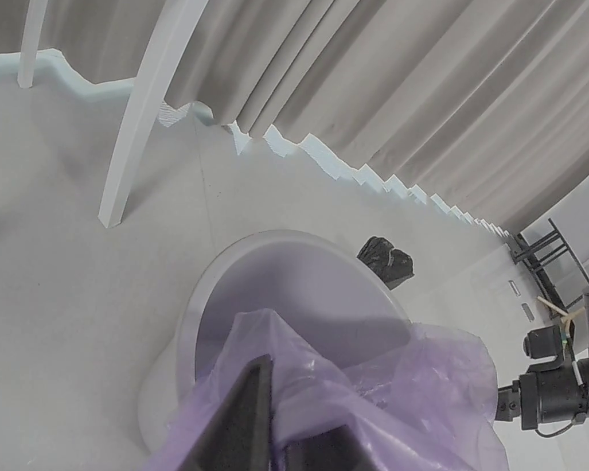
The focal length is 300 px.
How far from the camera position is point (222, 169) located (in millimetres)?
631

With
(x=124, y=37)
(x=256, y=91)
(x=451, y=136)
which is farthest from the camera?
(x=451, y=136)

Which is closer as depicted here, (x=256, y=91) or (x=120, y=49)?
(x=120, y=49)

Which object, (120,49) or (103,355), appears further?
(120,49)

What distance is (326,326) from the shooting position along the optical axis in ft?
1.056

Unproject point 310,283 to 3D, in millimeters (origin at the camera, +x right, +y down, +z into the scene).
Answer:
(16, 47, 295)

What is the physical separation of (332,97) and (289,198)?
0.306m

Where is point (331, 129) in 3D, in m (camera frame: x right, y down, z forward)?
(0.123, -0.341, 0.922)

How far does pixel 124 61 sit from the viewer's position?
0.512m

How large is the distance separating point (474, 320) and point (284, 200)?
82.7cm

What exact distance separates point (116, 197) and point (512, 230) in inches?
125.04

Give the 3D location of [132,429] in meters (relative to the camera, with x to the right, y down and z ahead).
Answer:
(-0.174, 0.222, 0.272)

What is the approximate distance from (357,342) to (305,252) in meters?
0.120

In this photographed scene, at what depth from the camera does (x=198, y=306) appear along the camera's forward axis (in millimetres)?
159

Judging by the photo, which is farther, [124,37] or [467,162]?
[467,162]

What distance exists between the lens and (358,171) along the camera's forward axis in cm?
111.1

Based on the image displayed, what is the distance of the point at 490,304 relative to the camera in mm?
1187

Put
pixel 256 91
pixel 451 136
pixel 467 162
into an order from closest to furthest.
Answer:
pixel 256 91 < pixel 451 136 < pixel 467 162

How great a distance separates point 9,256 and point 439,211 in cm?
164.5

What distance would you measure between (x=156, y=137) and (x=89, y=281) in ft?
1.164

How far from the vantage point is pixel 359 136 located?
0.908 metres

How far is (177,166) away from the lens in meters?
0.552

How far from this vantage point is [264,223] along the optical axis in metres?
0.612
